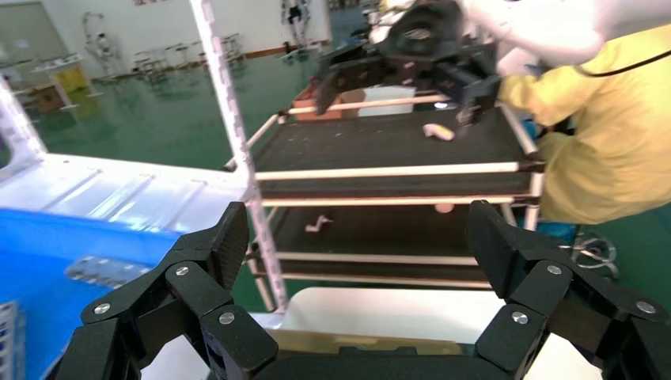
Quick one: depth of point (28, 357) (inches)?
15.0in
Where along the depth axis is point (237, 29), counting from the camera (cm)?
672.8cm
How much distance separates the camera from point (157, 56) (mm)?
6673mm
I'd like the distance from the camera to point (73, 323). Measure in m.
0.416m
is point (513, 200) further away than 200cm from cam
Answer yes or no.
no
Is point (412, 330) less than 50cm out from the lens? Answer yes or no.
no
